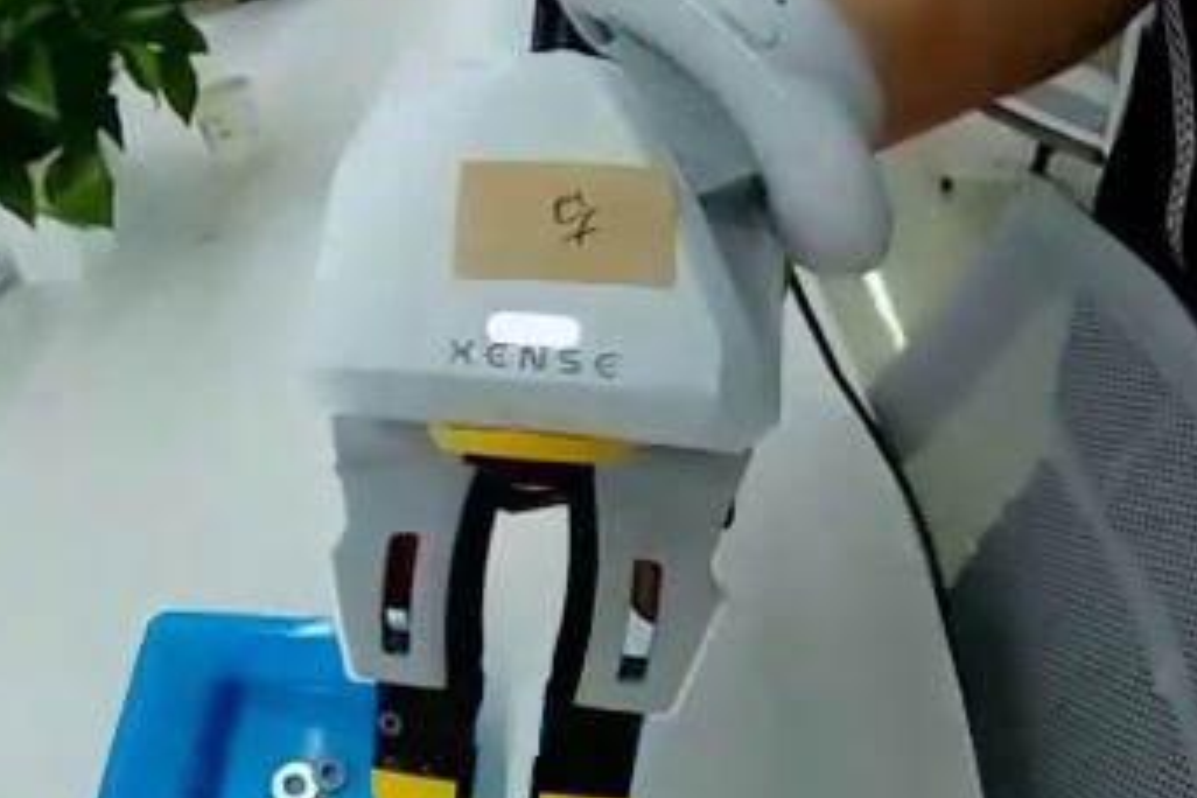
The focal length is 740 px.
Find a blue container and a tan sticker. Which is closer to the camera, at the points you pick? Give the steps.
Blue container: pixel (239, 694), depth ≈ 30.4 cm
Tan sticker: pixel (565, 222), depth ≈ 8.1 cm
Compare the depths: 8.1 < 30.4
Answer: tan sticker
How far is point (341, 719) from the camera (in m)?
0.29
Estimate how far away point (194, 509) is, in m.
0.38
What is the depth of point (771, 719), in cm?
27.6
